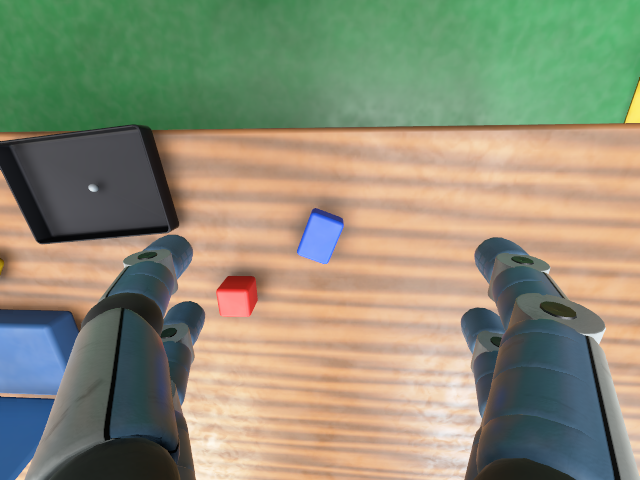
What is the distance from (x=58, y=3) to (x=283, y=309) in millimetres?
1532

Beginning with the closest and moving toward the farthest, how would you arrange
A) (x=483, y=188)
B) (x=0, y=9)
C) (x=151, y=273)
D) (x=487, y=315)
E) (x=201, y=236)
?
(x=151, y=273) < (x=487, y=315) < (x=483, y=188) < (x=201, y=236) < (x=0, y=9)

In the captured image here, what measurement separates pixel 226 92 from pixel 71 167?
89.5 centimetres

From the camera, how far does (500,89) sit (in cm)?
107.9

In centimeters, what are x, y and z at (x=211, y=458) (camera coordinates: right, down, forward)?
(-24.9, 50.1, 62.0)

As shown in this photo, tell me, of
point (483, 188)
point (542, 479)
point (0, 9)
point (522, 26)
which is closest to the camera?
point (542, 479)

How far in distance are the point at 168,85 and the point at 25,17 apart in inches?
23.23

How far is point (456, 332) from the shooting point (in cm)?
46.8

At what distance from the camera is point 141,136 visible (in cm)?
35.5

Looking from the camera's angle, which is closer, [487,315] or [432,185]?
[487,315]

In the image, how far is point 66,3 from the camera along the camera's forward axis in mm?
1054

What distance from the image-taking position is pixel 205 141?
14.94 inches

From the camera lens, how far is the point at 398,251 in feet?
1.383

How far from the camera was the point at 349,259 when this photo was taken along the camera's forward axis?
1.413 feet

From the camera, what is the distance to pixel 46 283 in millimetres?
476

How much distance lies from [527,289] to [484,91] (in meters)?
1.318

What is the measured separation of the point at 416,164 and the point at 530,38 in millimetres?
1126

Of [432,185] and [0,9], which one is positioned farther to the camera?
[0,9]

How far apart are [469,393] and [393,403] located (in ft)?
0.471

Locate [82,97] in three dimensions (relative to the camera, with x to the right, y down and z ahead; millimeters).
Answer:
(-1026, -616, 1169)

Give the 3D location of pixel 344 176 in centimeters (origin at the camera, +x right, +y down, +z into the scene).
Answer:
(3.5, -9.1, 38.6)

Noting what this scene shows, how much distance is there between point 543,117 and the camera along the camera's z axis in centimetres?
110.5

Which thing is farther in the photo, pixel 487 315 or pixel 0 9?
pixel 0 9
